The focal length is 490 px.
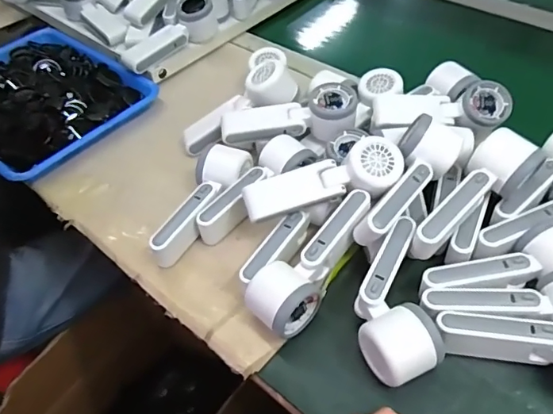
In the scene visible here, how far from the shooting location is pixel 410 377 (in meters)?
0.424

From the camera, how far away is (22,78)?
75.8cm

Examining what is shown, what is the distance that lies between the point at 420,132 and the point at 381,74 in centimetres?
17.3

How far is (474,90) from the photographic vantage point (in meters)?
0.622

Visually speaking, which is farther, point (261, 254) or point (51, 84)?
point (51, 84)

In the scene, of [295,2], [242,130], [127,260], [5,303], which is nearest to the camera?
[127,260]

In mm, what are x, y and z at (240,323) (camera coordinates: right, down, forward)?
(-38, 117, 490)

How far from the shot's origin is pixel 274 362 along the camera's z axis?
0.467 meters

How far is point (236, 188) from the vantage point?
0.559 metres

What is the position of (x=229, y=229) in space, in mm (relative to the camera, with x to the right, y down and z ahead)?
(-56, 26, 567)

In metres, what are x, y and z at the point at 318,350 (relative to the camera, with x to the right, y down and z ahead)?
(0.040, 0.139, 0.476)

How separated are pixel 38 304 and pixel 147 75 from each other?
0.387 metres

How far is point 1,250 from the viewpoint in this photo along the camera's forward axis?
752mm

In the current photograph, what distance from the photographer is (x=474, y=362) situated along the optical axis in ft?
1.474

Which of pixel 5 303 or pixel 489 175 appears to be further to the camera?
pixel 5 303

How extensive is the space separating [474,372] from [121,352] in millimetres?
690

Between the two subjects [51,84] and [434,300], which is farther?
[51,84]

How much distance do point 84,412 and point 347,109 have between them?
2.547 feet

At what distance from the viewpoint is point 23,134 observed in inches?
25.56

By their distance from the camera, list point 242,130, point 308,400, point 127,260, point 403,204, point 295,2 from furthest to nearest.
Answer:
point 295,2 > point 242,130 > point 127,260 > point 403,204 > point 308,400

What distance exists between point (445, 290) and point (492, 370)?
7.8 cm

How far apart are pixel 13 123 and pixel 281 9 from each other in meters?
0.523

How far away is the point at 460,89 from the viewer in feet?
2.106
